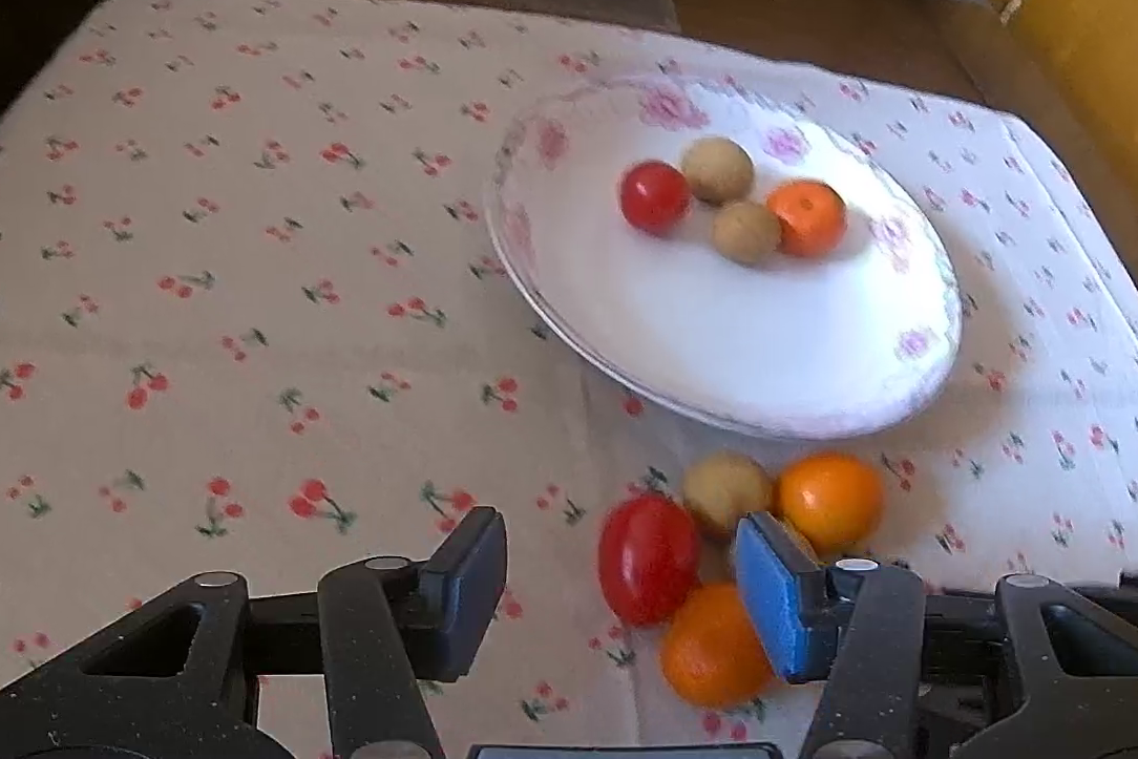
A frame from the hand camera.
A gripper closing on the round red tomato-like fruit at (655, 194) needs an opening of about 0.027 m.
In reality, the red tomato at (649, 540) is 0.027 m wide.
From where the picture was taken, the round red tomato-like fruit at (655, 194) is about 0.292 m away.
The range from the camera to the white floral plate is 0.295 m.
